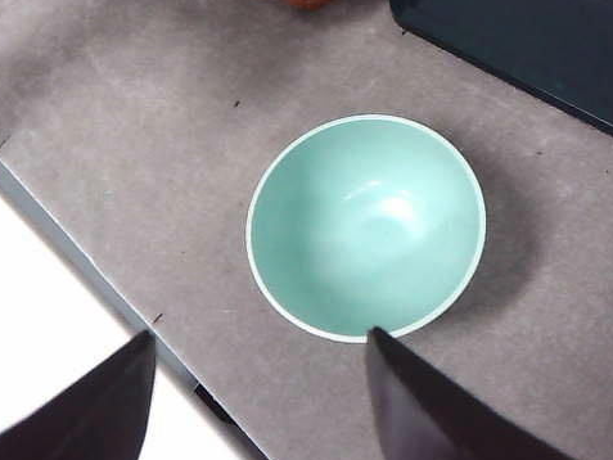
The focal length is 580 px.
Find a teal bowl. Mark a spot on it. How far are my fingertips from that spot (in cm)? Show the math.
Where the fingertips would meet: at (262, 348), depth ~ 12.3 cm
Teal bowl: at (366, 226), depth ~ 34.0 cm
Ahead = object depth - fingertip depth = 34.0 - 12.3 = 21.7 cm
Right of the fingertips ~ 6.3 cm
Down from the fingertips ~ -1.9 cm
Distance = sqrt(ahead**2 + right**2 + down**2) = sqrt(21.7**2 + 6.3**2 + (-1.9)**2) = 22.7 cm
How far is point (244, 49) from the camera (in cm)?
42.6
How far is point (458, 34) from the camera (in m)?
0.361
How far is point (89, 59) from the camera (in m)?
0.482
